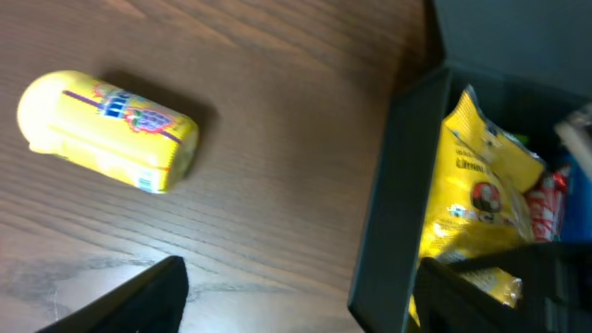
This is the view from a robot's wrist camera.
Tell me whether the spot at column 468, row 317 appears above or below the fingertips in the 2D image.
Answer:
below
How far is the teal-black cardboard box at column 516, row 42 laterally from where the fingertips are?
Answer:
right 153 mm
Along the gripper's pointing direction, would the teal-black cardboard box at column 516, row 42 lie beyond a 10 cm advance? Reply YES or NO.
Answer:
YES
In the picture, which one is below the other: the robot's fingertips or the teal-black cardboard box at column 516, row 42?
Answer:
the robot's fingertips
